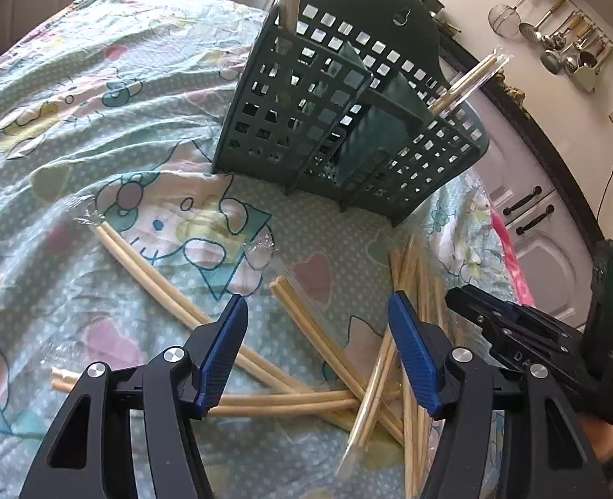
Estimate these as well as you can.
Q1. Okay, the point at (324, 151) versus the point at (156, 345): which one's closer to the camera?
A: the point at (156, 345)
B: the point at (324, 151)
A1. A: the point at (156, 345)

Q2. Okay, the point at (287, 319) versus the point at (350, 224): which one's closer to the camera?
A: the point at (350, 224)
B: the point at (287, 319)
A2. B: the point at (287, 319)

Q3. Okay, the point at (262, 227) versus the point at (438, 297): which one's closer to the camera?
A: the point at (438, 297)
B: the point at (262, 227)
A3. B: the point at (262, 227)

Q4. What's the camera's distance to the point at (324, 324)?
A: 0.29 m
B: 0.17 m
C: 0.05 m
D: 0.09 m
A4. B: 0.17 m

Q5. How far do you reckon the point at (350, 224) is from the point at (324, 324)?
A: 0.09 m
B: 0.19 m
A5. A: 0.09 m

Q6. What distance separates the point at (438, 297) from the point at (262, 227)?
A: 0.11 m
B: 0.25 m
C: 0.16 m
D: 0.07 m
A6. C: 0.16 m

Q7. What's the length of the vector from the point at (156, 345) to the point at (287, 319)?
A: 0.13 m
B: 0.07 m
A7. B: 0.07 m

